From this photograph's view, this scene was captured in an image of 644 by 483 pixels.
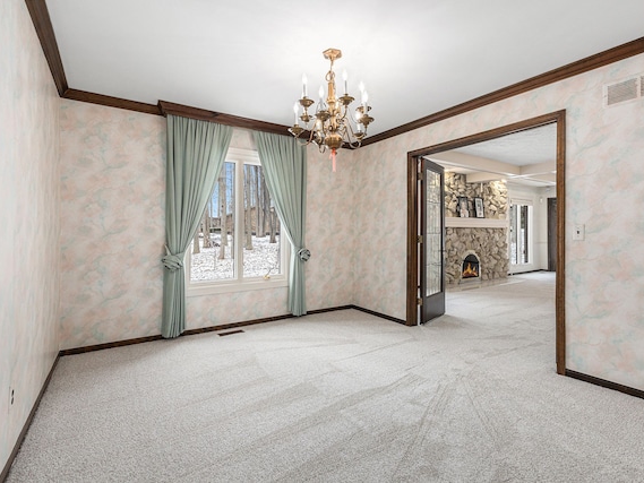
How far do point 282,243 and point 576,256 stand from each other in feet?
10.8

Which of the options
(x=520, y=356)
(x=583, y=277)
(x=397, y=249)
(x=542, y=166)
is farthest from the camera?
(x=542, y=166)

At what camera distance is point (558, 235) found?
291 centimetres

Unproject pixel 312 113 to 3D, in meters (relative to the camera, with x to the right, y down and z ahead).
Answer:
(-0.10, -1.46, 3.98)

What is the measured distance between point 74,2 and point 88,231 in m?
2.08

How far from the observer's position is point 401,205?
178 inches

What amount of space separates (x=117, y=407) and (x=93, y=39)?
2.62 m

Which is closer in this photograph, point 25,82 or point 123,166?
point 25,82

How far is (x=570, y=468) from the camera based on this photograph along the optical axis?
1.74 meters

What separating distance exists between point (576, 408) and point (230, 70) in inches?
145

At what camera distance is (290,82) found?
10.5ft

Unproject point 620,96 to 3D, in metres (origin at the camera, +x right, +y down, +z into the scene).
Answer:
(2.22, -1.07, 2.54)

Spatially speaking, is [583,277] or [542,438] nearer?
[542,438]

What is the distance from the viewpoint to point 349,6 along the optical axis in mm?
2140

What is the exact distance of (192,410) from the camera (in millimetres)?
2366

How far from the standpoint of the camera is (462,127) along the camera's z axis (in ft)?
12.2

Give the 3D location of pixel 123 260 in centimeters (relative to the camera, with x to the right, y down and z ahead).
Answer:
(-208, 20, 369)

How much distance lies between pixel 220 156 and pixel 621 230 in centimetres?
390

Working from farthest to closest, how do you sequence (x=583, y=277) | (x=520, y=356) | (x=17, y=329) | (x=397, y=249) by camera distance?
1. (x=397, y=249)
2. (x=520, y=356)
3. (x=583, y=277)
4. (x=17, y=329)

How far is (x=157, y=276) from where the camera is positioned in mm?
3883

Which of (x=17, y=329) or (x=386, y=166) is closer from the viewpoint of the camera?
(x=17, y=329)

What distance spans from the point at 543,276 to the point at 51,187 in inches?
406

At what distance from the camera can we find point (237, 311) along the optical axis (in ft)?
14.4
